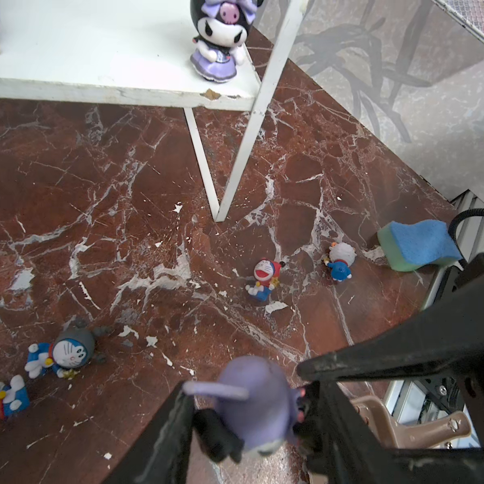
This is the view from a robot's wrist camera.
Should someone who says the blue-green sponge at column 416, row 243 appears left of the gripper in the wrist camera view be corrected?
yes

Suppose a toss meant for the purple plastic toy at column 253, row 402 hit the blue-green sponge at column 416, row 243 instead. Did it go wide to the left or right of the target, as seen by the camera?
right

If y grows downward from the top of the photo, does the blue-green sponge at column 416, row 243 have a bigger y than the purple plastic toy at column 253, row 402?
no

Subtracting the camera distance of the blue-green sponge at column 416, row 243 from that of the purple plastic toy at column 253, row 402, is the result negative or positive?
negative

